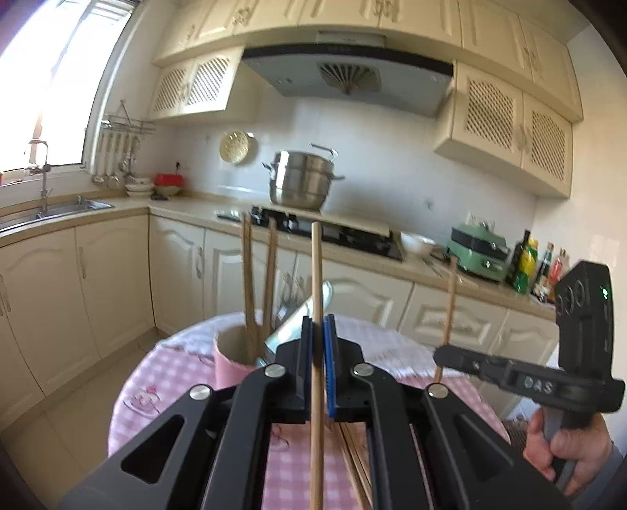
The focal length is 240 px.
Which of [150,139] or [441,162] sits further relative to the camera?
[150,139]

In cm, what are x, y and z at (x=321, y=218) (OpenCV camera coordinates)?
(2.2, -16.7, 90.9)

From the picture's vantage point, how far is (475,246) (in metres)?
0.795

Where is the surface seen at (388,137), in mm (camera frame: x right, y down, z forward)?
(388, -675, 1140)

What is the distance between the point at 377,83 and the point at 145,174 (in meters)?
1.604

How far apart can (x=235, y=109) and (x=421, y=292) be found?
1294 millimetres

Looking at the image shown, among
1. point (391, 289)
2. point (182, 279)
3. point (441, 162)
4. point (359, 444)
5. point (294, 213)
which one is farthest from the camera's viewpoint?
point (441, 162)

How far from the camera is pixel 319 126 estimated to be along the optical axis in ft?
3.997

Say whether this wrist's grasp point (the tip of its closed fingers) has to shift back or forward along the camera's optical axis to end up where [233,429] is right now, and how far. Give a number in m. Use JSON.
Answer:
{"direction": "back", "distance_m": 0.079}

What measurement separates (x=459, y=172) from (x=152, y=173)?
2.025 meters

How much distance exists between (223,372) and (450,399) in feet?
0.674

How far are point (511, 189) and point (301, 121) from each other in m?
1.303

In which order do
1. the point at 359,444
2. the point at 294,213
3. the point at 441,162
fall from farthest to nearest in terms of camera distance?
the point at 441,162
the point at 294,213
the point at 359,444

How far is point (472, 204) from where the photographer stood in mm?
1105

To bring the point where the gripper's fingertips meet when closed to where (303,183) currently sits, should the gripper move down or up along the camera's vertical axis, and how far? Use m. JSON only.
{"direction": "up", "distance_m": 0.368}

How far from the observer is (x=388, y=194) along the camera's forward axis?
4.000 ft

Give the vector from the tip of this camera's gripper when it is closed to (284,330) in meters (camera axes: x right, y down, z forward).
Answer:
(-0.033, 0.036, 0.113)

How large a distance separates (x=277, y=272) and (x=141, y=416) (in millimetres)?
693

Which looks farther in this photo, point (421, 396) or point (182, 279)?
point (182, 279)

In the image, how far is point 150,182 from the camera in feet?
4.115

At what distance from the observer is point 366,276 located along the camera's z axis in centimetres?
77.6

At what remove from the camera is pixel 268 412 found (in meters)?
0.065

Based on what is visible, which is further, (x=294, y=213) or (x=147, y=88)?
(x=147, y=88)

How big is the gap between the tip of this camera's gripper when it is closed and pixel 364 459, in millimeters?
216

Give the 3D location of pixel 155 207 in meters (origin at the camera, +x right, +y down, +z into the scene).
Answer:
(-0.780, -0.268, 0.964)

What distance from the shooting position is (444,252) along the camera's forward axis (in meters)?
1.032

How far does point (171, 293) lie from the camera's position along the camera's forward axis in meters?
1.064
